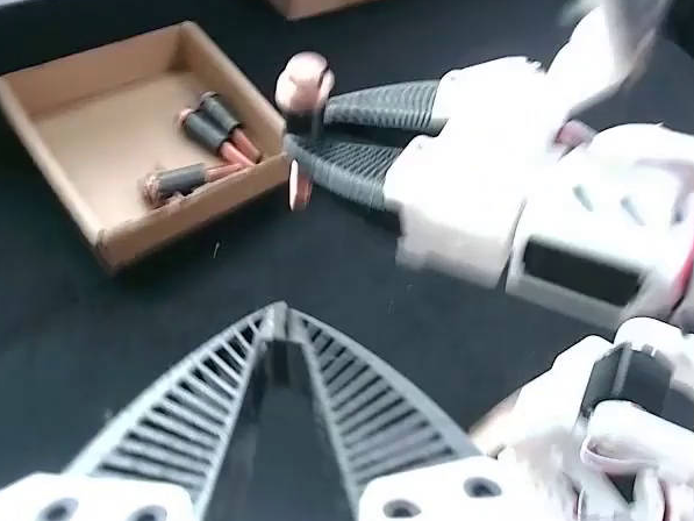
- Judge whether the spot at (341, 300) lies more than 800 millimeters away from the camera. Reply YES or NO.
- NO
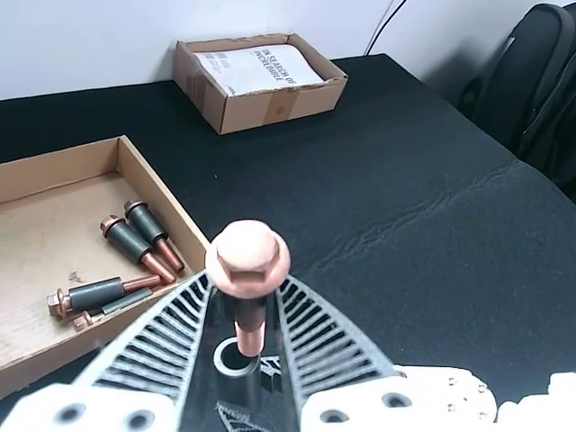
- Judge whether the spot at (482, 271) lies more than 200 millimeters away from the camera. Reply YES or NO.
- YES
